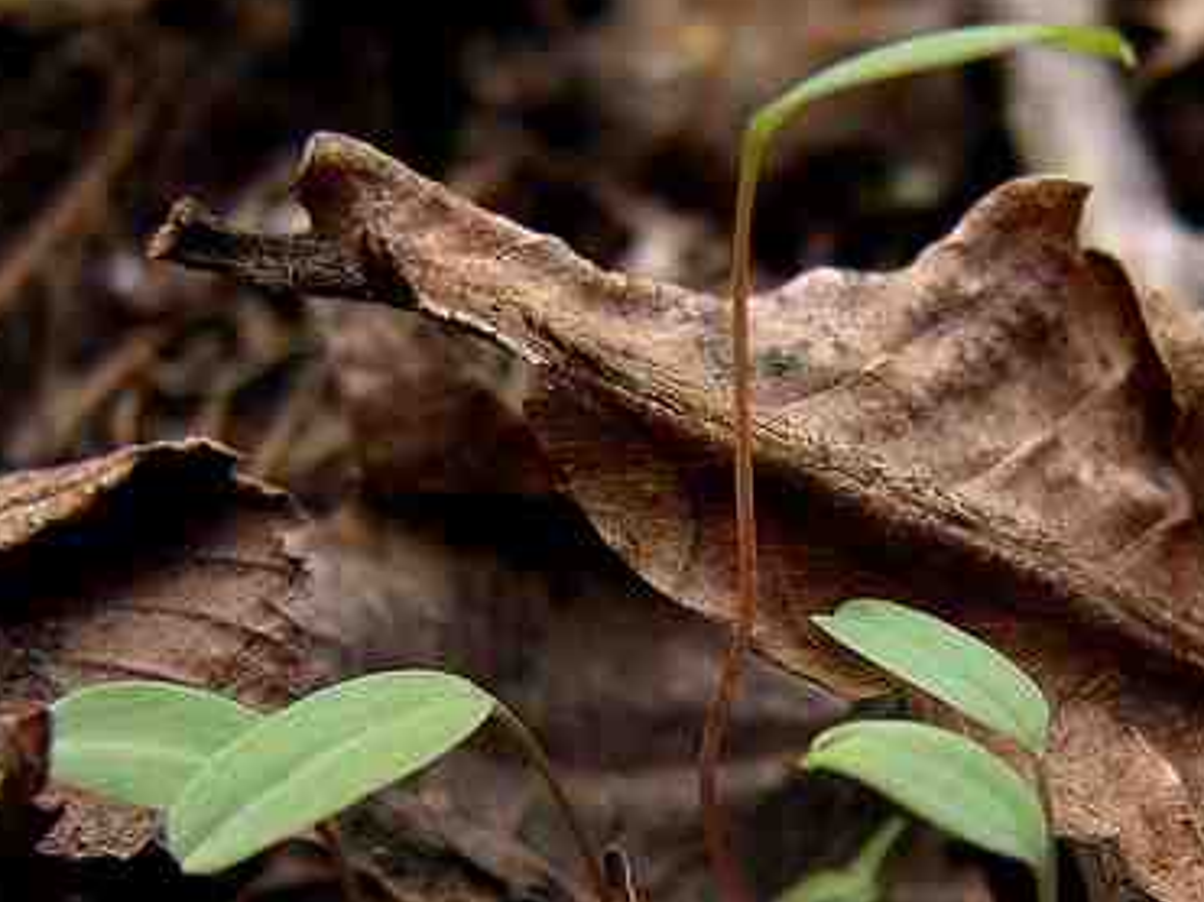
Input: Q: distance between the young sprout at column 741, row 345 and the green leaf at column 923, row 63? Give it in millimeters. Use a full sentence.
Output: The 3D distance between the young sprout at column 741, row 345 and the green leaf at column 923, row 63 comes to 16 millimeters.
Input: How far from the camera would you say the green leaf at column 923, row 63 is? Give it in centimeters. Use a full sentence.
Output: The range from the camera to the green leaf at column 923, row 63 is 14.4 centimeters.
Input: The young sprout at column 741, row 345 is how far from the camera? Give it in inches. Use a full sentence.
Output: The depth of the young sprout at column 741, row 345 is 6.0 inches.
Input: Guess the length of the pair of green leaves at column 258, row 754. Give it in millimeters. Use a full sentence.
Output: The longest visible dimension of the pair of green leaves at column 258, row 754 is 19 millimeters.
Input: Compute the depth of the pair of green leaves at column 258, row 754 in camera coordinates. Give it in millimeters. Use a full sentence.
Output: The pair of green leaves at column 258, row 754 appears at a camera distance of 141 millimeters.
